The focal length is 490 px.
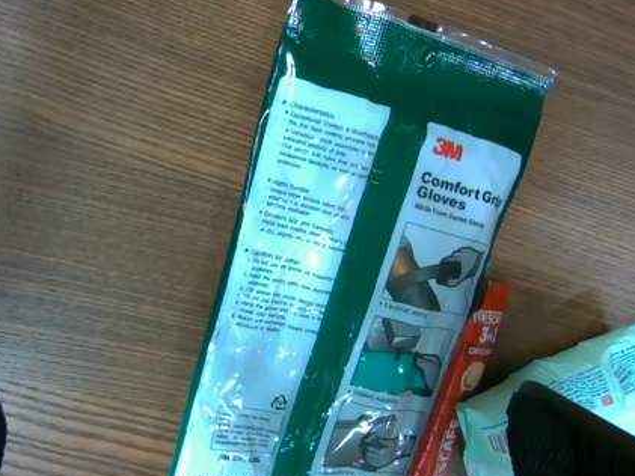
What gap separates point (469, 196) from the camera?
246mm

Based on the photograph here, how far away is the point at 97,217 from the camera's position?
0.22m

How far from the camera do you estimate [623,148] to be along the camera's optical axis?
0.927ft

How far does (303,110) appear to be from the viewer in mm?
221

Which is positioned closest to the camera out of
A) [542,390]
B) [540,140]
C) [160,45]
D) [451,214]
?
[542,390]

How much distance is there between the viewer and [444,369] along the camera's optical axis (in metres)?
0.26

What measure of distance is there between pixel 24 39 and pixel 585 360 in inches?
11.98

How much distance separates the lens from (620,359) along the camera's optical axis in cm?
25.8

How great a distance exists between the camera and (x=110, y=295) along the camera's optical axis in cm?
22.8

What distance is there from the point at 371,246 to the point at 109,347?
0.14m

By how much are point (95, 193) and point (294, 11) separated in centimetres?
12.4

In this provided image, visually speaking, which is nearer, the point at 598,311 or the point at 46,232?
the point at 46,232

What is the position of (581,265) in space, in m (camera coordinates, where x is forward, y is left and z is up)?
(0.289, -0.145, -0.015)

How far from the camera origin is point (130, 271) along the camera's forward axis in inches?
8.98

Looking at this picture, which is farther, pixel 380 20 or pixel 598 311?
pixel 598 311

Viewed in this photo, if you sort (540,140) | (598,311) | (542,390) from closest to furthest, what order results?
(542,390) → (540,140) → (598,311)

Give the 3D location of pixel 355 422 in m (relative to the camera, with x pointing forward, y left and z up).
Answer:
(0.255, -0.019, -0.095)

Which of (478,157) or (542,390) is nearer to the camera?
(542,390)

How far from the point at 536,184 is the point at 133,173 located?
0.21m

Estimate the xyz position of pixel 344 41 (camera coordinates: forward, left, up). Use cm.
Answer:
(22.4, -1.2, 8.9)

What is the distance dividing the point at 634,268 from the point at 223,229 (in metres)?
0.23

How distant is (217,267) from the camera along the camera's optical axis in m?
0.24

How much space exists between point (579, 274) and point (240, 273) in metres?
0.19
